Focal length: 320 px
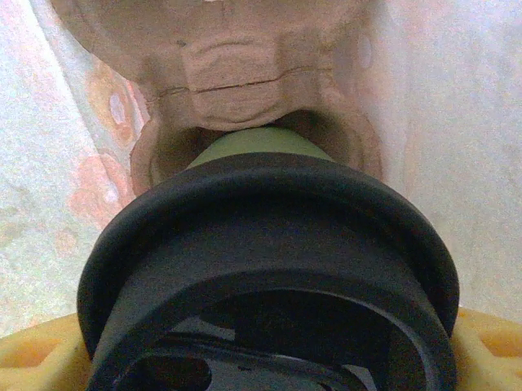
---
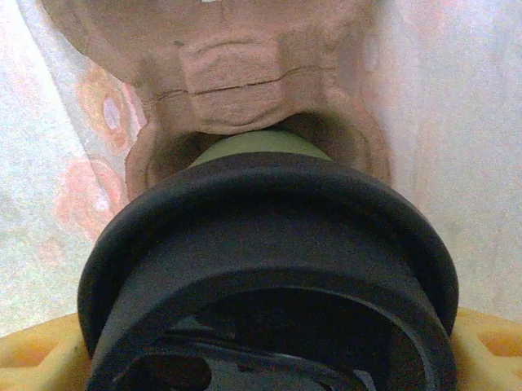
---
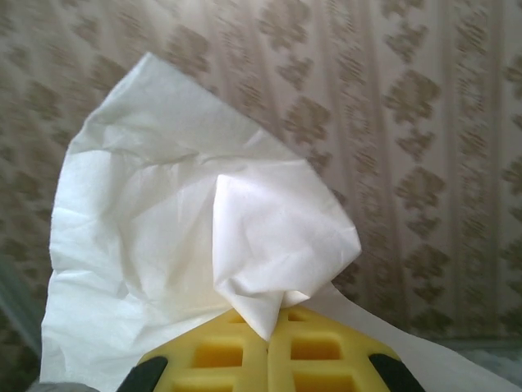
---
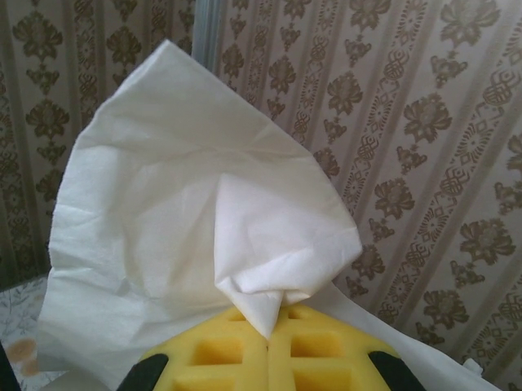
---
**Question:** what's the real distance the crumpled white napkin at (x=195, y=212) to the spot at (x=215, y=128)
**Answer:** 0.021 m.

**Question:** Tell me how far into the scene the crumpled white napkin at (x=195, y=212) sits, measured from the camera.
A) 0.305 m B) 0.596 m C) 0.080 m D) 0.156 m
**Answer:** C) 0.080 m

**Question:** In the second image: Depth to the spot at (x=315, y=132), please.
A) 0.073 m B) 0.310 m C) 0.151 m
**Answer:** C) 0.151 m

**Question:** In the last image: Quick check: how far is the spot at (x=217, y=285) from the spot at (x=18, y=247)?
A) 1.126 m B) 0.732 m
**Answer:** B) 0.732 m

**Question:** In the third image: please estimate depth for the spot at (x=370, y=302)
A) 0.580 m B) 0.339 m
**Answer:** A) 0.580 m

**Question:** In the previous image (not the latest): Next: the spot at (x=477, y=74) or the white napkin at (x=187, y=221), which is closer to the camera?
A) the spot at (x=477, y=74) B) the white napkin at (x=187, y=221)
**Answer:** B) the white napkin at (x=187, y=221)

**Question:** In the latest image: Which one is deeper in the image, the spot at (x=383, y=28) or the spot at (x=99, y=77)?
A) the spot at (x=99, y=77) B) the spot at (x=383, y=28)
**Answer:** A) the spot at (x=99, y=77)

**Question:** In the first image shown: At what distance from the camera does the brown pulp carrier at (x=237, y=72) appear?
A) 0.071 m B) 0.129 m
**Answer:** B) 0.129 m

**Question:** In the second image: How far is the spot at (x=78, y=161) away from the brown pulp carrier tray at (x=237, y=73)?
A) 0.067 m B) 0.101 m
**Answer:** B) 0.101 m

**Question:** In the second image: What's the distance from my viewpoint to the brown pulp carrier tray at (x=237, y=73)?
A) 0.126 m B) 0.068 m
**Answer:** A) 0.126 m

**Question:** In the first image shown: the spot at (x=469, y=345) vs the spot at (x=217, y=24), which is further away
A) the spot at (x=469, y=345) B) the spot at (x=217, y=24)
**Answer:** B) the spot at (x=217, y=24)

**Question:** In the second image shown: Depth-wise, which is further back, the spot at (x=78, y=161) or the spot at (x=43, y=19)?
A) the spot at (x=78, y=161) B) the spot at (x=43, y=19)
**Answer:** A) the spot at (x=78, y=161)

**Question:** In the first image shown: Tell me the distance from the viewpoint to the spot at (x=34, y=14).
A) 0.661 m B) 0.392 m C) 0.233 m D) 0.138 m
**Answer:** D) 0.138 m

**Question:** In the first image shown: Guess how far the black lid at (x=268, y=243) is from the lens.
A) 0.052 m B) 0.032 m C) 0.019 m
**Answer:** A) 0.052 m

